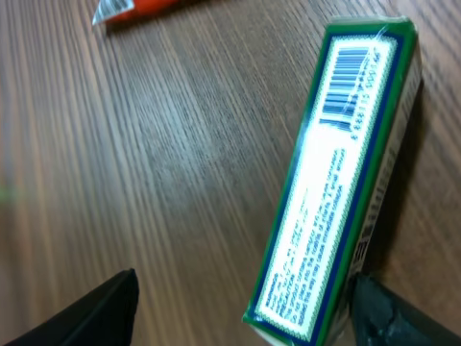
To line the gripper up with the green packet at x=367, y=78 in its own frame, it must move 6.0 cm up.
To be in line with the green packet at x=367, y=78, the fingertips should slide 3.2 cm right.
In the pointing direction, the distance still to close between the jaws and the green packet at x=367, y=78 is 1.2 cm.
